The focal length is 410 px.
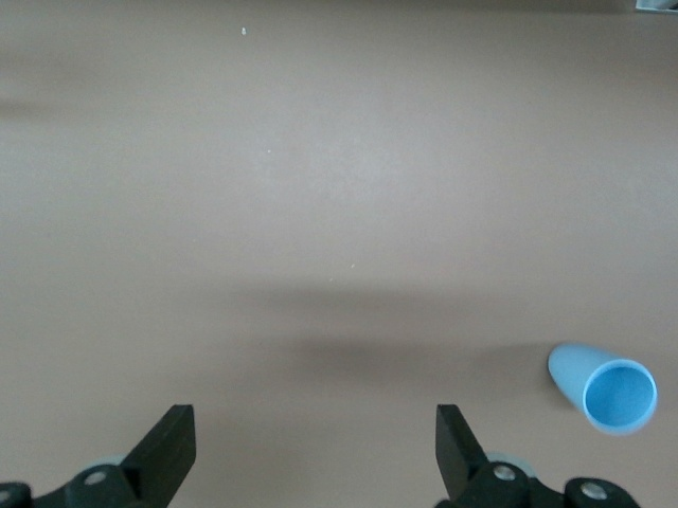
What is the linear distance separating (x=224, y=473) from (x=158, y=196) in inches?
15.32

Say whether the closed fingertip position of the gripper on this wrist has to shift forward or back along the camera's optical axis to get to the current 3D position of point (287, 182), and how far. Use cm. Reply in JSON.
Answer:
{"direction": "forward", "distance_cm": 35.6}

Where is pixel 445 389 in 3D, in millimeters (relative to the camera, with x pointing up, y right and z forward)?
(-178, 140, 554)

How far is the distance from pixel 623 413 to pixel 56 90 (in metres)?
0.786

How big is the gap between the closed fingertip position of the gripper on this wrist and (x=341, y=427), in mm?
431

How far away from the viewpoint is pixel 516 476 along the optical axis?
101mm

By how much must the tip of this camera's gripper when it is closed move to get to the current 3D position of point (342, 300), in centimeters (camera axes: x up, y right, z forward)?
(0.8, 1.1, 37.4)

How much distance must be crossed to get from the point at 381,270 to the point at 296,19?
328mm

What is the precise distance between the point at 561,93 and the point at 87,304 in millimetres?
667

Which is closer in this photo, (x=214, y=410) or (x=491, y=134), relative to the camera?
(x=491, y=134)

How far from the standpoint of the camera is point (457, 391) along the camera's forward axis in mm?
554

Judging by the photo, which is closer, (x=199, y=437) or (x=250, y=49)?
(x=250, y=49)

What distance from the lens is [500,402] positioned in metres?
0.557

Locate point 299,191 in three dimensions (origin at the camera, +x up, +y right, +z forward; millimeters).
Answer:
(86, -55, 521)

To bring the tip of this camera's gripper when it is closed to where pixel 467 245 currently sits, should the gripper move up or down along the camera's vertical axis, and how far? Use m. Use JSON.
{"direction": "up", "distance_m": 0.080}

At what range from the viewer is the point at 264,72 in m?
0.503

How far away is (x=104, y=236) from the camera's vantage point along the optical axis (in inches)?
20.79

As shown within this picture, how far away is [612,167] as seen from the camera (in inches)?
20.38

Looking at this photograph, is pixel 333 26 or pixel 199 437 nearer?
pixel 333 26

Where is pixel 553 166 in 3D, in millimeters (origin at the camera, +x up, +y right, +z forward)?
(117, 268, 518)

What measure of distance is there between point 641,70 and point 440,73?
0.819 feet

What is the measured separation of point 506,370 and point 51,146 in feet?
2.164

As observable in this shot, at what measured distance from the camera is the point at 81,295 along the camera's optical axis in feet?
1.764

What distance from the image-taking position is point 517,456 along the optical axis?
1.858 ft

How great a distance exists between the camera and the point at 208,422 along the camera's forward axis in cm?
55.9
